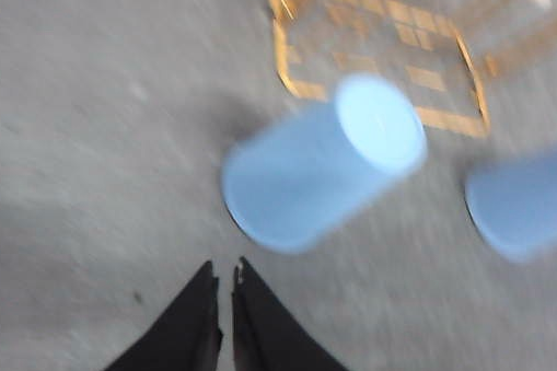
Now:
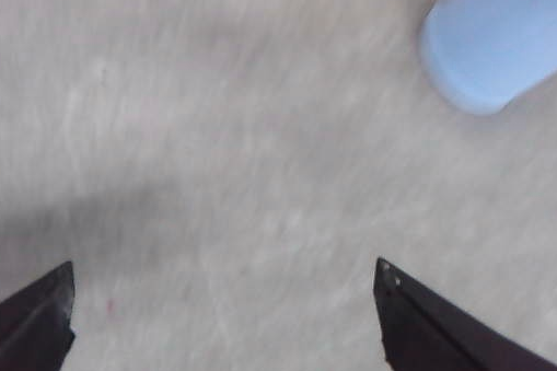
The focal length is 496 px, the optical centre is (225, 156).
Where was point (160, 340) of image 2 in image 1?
hidden
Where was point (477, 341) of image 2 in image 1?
on the gripper
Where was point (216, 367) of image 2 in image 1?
out of view
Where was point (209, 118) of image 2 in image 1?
hidden
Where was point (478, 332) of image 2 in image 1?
on the gripper
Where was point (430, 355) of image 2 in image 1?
on the gripper
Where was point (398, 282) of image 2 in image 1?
on the gripper
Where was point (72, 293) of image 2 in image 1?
on the gripper
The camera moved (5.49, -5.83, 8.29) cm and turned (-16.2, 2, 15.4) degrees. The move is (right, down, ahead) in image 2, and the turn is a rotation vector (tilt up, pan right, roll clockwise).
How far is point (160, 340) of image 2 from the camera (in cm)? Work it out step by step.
In image 1: hidden, so can't triangulate
Depth ~ 23.7 cm
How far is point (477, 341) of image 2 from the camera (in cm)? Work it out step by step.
In image 1: it moves with the camera, so can't triangulate
Depth ~ 8.7 cm
